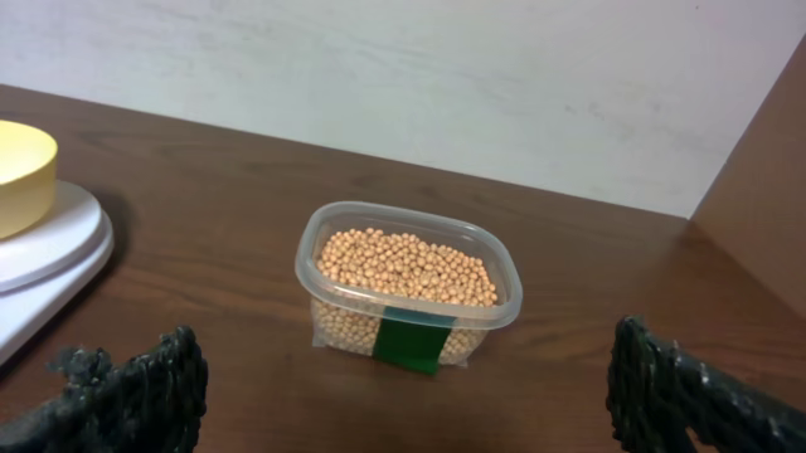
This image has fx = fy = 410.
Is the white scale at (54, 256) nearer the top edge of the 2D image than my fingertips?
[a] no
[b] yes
[b] yes
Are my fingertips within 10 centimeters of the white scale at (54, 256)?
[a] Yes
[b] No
[b] No
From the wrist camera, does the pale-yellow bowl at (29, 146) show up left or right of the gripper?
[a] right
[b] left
[b] left
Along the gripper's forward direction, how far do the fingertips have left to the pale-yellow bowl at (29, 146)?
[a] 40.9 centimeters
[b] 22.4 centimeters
[b] 22.4 centimeters
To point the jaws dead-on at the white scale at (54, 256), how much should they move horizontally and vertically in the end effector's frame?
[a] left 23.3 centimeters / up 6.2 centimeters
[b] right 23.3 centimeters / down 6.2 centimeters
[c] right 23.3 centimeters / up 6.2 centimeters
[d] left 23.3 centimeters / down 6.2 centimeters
[d] left 23.3 centimeters / down 6.2 centimeters
